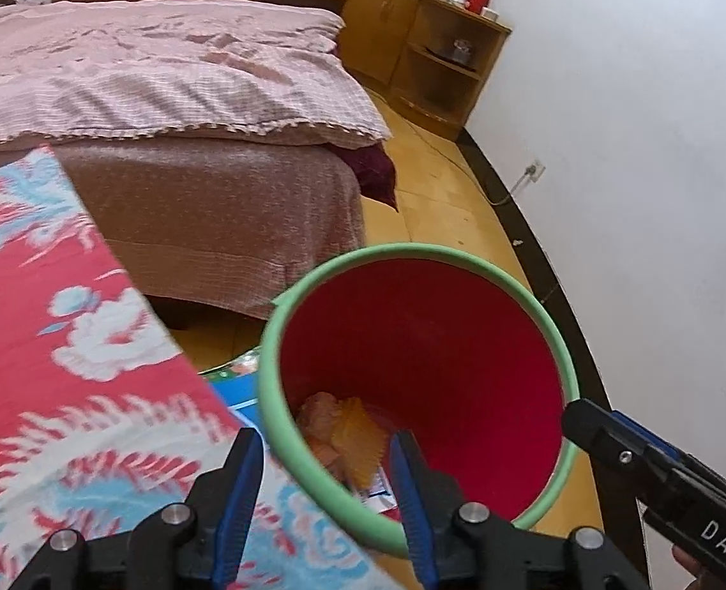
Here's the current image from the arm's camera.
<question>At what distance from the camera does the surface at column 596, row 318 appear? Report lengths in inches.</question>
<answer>42.4 inches.</answer>
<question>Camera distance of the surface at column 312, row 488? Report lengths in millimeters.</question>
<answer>179 millimeters.</answer>
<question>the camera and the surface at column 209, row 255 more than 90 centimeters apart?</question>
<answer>Nope.</answer>
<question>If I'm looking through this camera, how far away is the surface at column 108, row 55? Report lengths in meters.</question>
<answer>0.660 meters.</answer>
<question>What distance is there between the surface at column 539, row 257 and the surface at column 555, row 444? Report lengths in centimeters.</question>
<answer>126.8 centimeters.</answer>
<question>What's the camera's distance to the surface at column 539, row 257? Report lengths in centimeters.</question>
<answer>138.6 centimeters.</answer>
